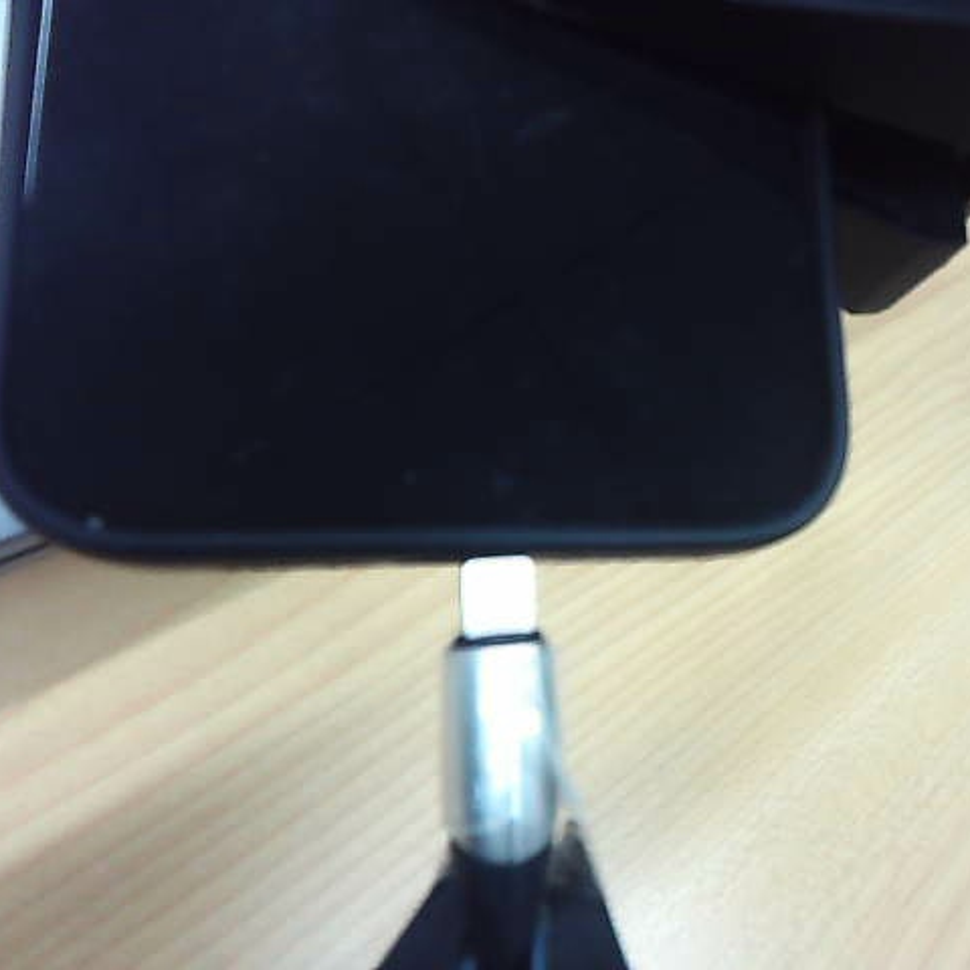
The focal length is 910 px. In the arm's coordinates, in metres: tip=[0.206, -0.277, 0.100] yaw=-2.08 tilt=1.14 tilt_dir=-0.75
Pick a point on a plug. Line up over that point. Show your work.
Plug: pixel (500, 688)
Going straight down, the gripper lands at: (338, 934)
Offset right in the image ≈ -0.011 m (measured in the arm's xy plane; from this camera angle, the point appears right of the landing spot)
Offset up in the image ≈ 0.010 m
Image right, in the arm's axes = (cos(yaw), sin(yaw)) = (cos(-2.08), sin(-2.08)) = (-0.487, -0.873)
Image up, in the arm's axes = (-sin(yaw), cos(yaw)) = (0.873, -0.487)
Move = offset right * image right + offset up * image up = -0.011 * (-0.487, -0.873) + 0.010 * (0.873, -0.487) = (0.014, 0.005) m
Target = tip + move = (0.206, -0.277) + (0.014, 0.005) = (0.220, -0.272) m
Distance to move = sqrt(0.014^2 + 0.005^2) = 0.015 m
Lined up before the move (within 0.02 m)? 0.015 < 0.02, so yes
